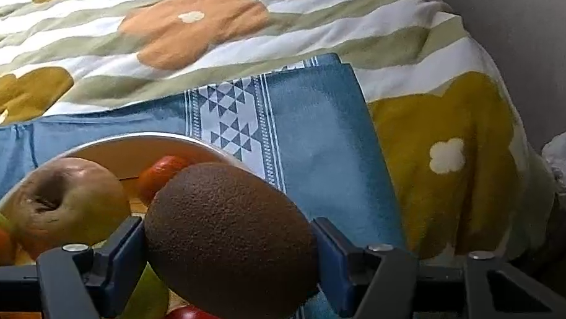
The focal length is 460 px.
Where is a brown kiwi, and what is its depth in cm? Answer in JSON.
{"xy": [230, 243], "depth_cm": 12.1}
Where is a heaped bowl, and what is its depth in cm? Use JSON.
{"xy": [130, 153], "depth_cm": 32.7}
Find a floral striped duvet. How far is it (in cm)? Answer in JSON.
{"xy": [116, 25], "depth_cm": 91.7}
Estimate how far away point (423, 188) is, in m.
0.509
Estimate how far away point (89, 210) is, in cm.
24.4
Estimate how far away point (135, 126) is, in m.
0.393
